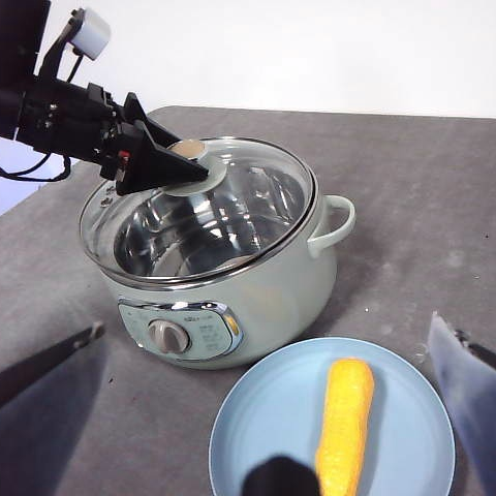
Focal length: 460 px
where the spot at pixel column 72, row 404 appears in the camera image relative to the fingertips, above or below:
Below.
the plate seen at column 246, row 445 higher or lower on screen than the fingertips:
Lower.
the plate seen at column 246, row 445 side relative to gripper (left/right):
Left.
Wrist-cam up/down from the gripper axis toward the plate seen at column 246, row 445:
Down.
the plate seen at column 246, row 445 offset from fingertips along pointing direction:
20.4 centimeters.
